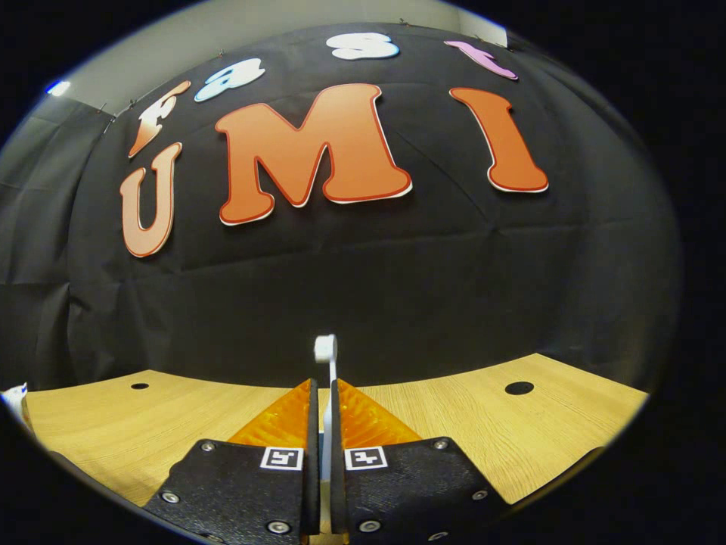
Let me know whether point (x=241, y=214) is farther from the camera than 20 cm.
a. No
b. Yes
Answer:
b. Yes
Checking: how far is point (x=237, y=210) from my camera right now?
a. 81.8 cm
b. 57.9 cm
c. 41.0 cm
Answer:
c. 41.0 cm
At what distance from the camera does point (x=352, y=285) appear?
a. 87.5 cm
b. 181.1 cm
c. 374.7 cm
d. 42.3 cm
Answer:
d. 42.3 cm
